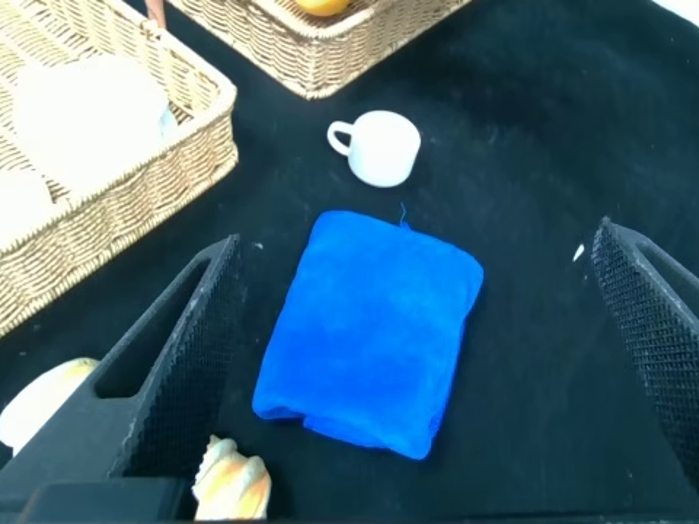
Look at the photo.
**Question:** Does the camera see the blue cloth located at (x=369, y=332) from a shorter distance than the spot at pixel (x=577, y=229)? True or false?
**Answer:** true

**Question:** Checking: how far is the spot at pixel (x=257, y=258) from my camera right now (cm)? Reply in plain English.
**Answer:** The range from the camera to the spot at pixel (x=257, y=258) is 34.7cm.

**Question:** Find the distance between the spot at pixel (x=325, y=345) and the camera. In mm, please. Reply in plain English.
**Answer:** The z-distance from the camera to the spot at pixel (x=325, y=345) is 284mm.

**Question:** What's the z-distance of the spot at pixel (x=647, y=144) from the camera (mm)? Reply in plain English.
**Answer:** The depth of the spot at pixel (x=647, y=144) is 477mm.

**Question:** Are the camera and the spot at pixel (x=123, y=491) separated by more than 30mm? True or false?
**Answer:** true

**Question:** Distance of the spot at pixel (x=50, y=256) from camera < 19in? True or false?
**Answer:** true

